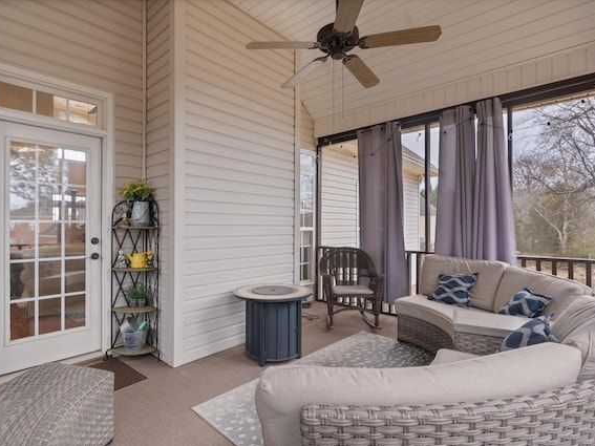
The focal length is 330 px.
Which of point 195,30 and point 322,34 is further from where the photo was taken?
point 195,30

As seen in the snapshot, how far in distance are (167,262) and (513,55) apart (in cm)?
424

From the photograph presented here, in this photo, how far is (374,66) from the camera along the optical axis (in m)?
4.44

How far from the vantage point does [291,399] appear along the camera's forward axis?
3.34ft

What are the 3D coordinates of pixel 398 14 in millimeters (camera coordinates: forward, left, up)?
(3755, -1121, 2332)

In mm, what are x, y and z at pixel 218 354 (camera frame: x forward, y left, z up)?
(3353, 795, -1320)

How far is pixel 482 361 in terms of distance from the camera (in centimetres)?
117

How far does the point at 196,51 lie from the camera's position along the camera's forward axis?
10.5ft

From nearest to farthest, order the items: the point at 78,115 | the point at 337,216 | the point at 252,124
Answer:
the point at 78,115 < the point at 252,124 < the point at 337,216

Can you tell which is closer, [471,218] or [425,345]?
[425,345]

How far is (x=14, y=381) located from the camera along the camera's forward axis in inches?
74.0

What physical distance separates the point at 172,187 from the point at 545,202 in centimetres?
393

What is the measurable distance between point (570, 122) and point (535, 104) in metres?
0.38

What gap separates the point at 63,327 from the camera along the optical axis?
3.02 meters

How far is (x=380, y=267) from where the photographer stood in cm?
482

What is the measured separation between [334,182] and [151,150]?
333 centimetres

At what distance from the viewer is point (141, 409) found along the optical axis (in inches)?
91.7

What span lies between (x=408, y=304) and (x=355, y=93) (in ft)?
10.1

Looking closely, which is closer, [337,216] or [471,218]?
[471,218]

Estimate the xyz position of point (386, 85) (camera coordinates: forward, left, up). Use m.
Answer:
(4.60, -1.22, 1.88)

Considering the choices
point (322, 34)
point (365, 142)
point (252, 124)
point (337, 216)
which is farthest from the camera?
point (337, 216)

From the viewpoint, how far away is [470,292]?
3.47m

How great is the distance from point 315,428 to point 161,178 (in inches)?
111
